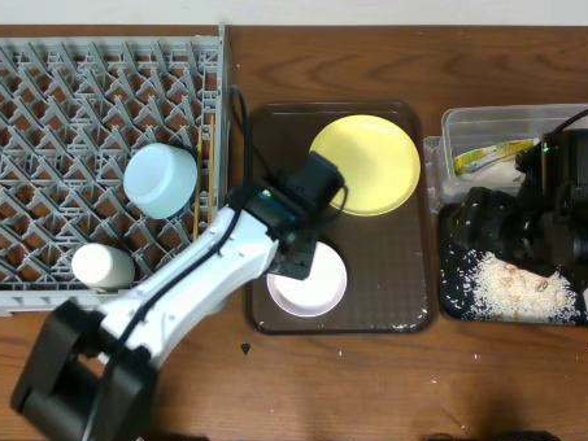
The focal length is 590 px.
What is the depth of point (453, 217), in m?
0.724
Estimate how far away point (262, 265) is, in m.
0.554
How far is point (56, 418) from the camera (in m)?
0.456
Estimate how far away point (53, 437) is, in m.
0.457
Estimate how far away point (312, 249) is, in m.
0.746
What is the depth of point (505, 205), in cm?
64.0
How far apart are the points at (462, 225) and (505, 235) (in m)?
0.047
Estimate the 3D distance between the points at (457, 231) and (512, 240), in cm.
6.0
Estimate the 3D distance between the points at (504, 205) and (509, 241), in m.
0.041
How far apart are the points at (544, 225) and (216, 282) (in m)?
0.321
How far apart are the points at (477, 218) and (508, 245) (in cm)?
4.6
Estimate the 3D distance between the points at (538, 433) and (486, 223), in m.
0.278
